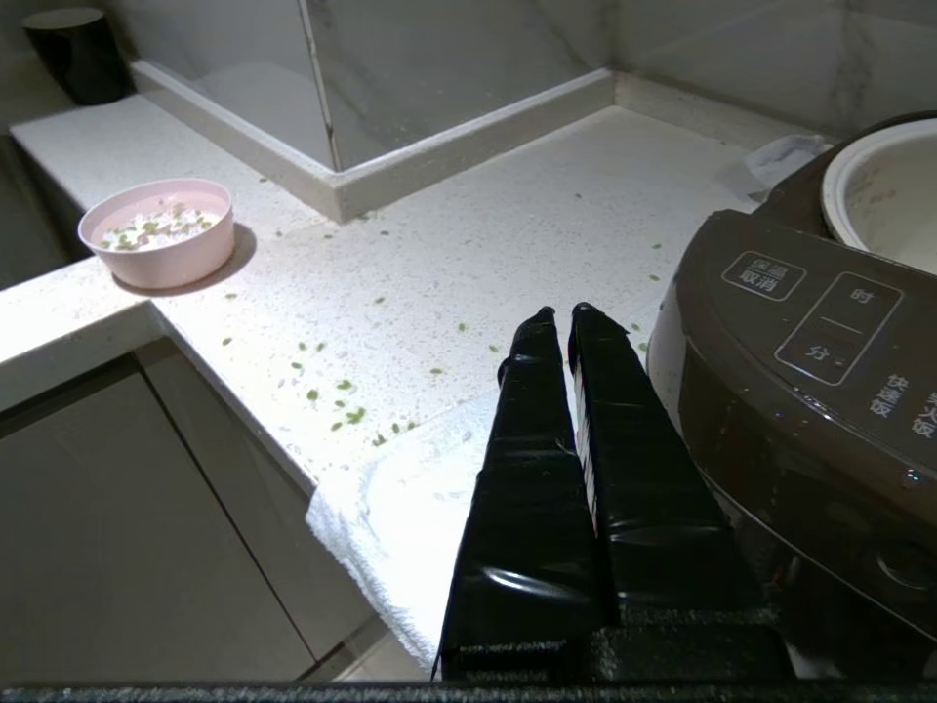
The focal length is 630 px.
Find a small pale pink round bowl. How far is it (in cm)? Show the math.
Pixel: (176, 265)
Endpoints: (85, 244), (232, 225)
Size in the image = sqrt((232 - 85)^2 + (244 - 225)^2) = 148 px
True size ≈ 11.9 cm
Depth = focal length * true size / size in the image = 630 * 11.9 / 148 = 50.7 cm
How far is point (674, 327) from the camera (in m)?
0.206
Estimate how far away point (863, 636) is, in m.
0.183
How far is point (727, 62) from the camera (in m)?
0.700
